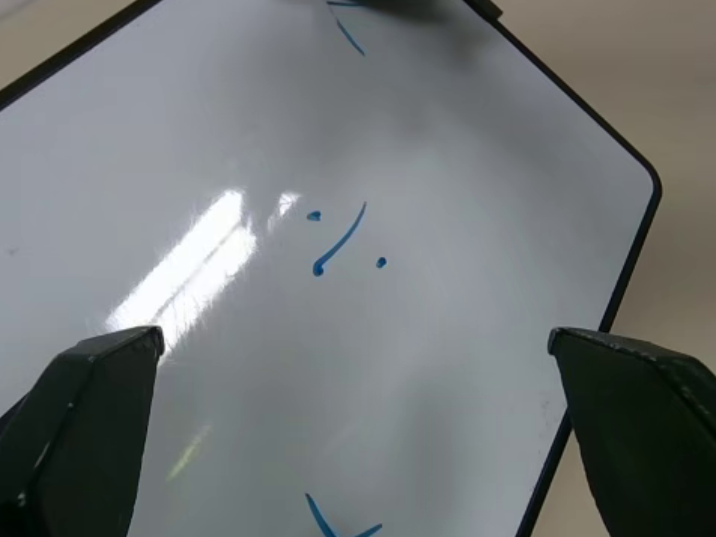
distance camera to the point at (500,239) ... 22.8 cm
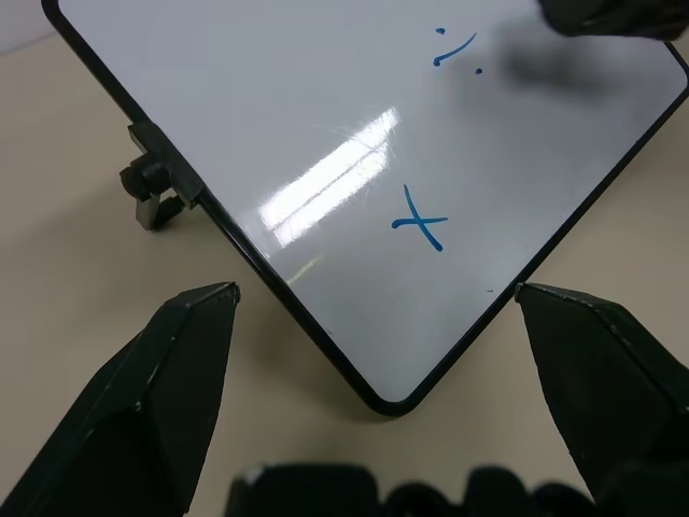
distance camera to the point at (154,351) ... 6.6 cm
